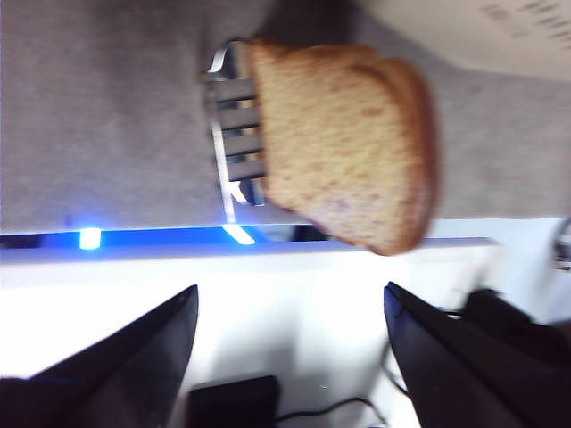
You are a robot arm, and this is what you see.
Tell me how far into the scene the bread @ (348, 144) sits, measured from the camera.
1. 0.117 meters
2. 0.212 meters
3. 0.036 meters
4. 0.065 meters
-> 2.
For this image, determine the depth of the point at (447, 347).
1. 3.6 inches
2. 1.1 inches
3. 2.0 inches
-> 1.
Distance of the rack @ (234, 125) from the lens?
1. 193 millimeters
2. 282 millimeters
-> 2.
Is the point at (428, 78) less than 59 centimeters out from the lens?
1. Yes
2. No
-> 1.
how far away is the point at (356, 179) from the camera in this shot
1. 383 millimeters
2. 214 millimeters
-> 2.
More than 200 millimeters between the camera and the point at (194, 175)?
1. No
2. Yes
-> 2.
